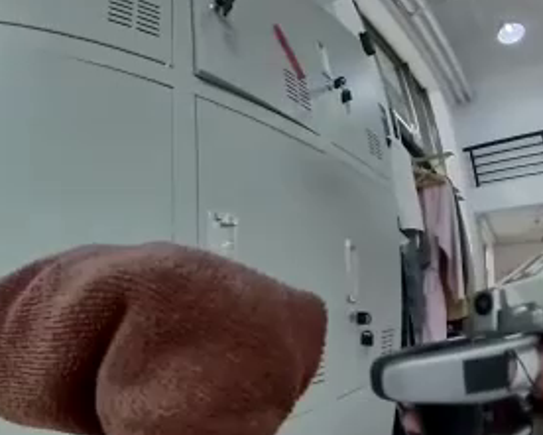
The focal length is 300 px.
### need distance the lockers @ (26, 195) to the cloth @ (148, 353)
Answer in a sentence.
The lockers @ (26, 195) and the cloth @ (148, 353) sit about 21.4 cm from each other.

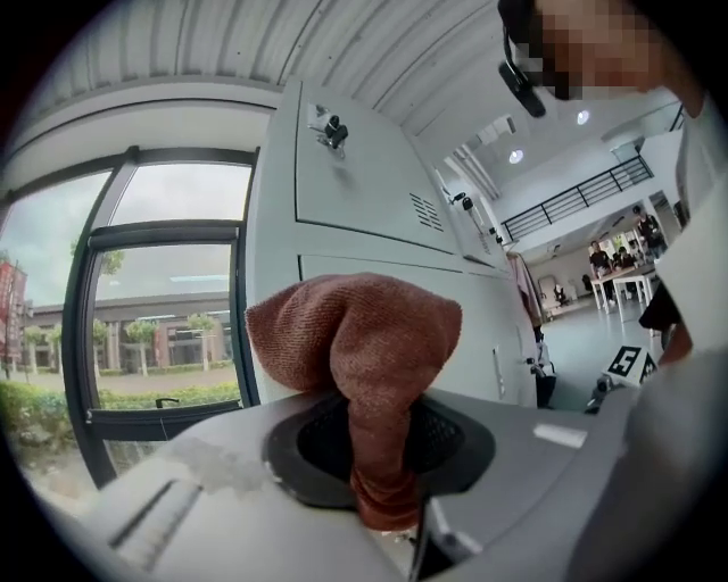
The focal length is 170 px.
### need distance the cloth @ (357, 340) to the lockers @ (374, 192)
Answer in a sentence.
The cloth @ (357, 340) and the lockers @ (374, 192) sit about 19.0 cm from each other.

